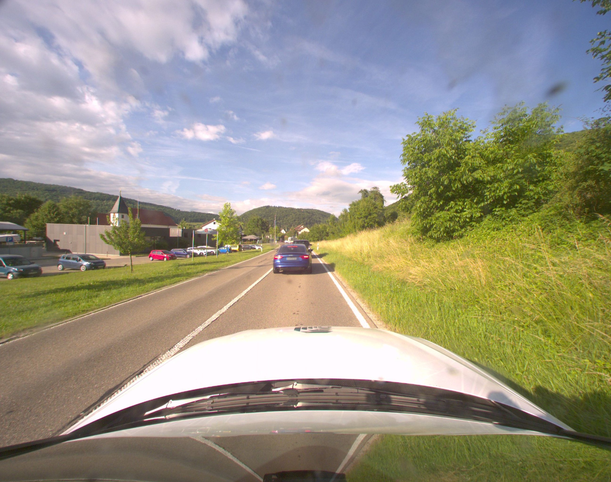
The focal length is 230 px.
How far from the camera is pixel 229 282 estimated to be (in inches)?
331

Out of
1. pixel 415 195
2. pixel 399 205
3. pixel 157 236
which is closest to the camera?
pixel 415 195

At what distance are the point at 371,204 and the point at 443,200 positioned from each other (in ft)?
105

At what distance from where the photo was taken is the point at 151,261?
104 ft

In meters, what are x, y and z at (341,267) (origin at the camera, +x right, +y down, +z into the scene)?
(1.56, 1.35, 11.31)

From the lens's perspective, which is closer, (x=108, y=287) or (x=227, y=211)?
(x=108, y=287)

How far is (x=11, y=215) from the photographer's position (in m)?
59.2

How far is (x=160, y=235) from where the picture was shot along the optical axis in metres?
46.6

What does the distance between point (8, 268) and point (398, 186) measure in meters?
28.6

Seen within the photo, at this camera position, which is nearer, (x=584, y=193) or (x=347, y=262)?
(x=584, y=193)

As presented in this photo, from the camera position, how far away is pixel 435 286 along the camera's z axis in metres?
5.51

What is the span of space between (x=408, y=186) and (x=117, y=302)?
47.3 feet

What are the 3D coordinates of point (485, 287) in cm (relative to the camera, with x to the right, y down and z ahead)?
(319, 86, 415)

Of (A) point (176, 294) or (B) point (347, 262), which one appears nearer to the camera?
(A) point (176, 294)

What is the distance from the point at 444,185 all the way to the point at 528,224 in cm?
424

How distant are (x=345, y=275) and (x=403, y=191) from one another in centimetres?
757

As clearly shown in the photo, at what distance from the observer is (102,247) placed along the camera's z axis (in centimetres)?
3896

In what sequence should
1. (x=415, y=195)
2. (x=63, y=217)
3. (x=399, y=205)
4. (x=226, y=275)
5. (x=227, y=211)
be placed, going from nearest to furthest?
1. (x=226, y=275)
2. (x=415, y=195)
3. (x=399, y=205)
4. (x=227, y=211)
5. (x=63, y=217)

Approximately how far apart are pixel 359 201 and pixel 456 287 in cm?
4196

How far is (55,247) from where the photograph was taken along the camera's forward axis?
132 ft

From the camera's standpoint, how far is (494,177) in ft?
30.3

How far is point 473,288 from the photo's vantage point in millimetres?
4626

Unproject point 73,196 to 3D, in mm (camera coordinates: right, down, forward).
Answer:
(-69022, -12478, 66880)
